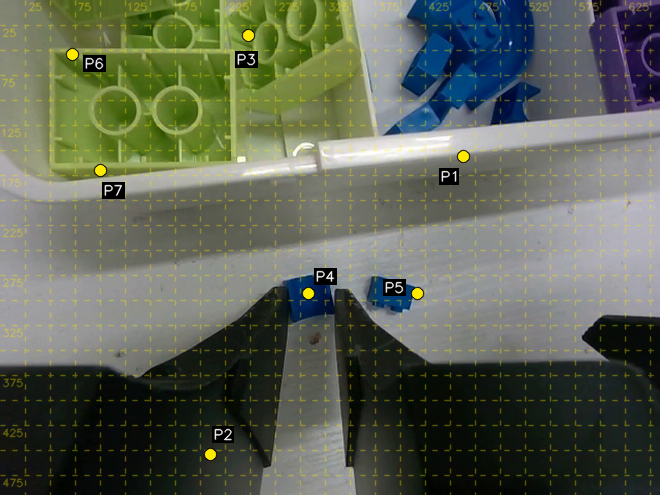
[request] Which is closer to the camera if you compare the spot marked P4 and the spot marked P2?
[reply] The spot marked P2, by the look of it.
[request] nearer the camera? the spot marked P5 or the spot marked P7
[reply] The spot marked P7 is the nearer one.
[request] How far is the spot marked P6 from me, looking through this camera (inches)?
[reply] It's roughly 4.0 in from the lens.
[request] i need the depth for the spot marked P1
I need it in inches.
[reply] About 4.2 in from the camera.
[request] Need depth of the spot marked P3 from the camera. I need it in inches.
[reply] 5.4 in from the camera.
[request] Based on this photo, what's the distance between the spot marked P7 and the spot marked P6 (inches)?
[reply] Around 1.2 in.
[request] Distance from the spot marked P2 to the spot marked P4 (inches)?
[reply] 3.6 in or so.
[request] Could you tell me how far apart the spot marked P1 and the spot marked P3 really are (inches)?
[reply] Roughly 3.4 in in a straight line.
